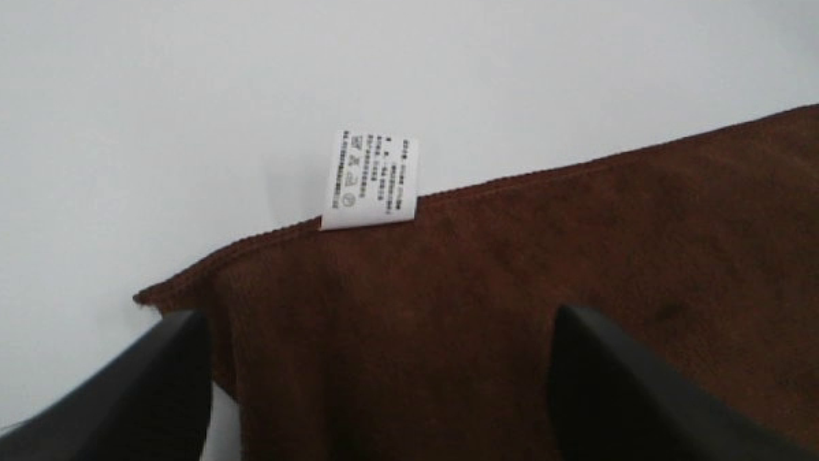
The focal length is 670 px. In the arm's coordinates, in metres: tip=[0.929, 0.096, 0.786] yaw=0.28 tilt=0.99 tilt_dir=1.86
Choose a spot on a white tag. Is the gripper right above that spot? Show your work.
White tag: pixel (373, 171)
Going straight down, the gripper lands at: (374, 441)
Gap right in the image: about -0.001 m
Gap up in the image: about 0.073 m
Image right, in the arm's axes = (cos(yaw), sin(yaw)) = (cos(0.28), sin(0.28)) = (0.961, 0.276)
Image up, in the arm's axes = (-sin(yaw), cos(yaw)) = (-0.276, 0.961)
Move = gap right * image right + gap up * image up = -0.001 * (0.961, 0.276) + 0.073 * (-0.276, 0.961) = (-0.021, 0.070) m
Target = tip + move = (0.929, 0.096) + (-0.021, 0.070) = (0.908, 0.166) m
Length of the move = sqrt((-0.021)^2 + 0.070^2) = 0.073 m
Lined up (within 0.02 m)? 0.073 >= 0.02, so no
